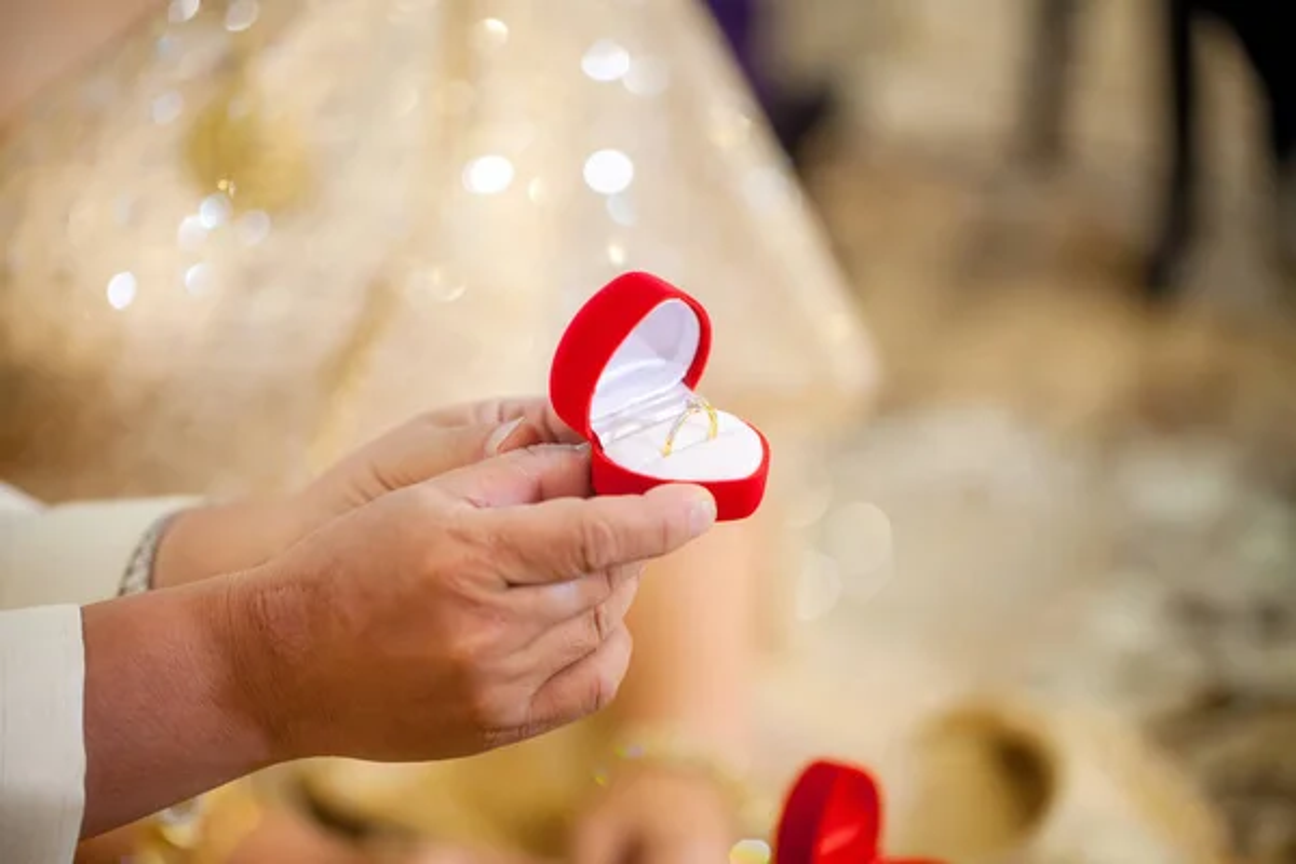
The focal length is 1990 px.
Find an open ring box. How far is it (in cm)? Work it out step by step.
Pixel: (653, 398)
Opposite edges: (588, 301), (735, 519)
Span in the image = √((735 - 588)² + (519 - 301)²) = 263 px
True span ≈ 7.1 cm
Depth = focal length × true span / span in the image = 1990 × 7.1 / 263 = 53.7 cm
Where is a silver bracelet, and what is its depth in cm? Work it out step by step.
Pixel: (143, 560)
Opposite edges: (126, 595), (165, 517)
Span in the image = √((165 - 126)² + (595 - 517)²) = 87 px
True span ≈ 2.7 cm
Depth = focal length × true span / span in the image = 1990 × 2.7 / 87 = 61.8 cm
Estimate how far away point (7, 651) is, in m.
0.51
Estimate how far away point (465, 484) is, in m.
0.51
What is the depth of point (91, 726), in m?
0.51
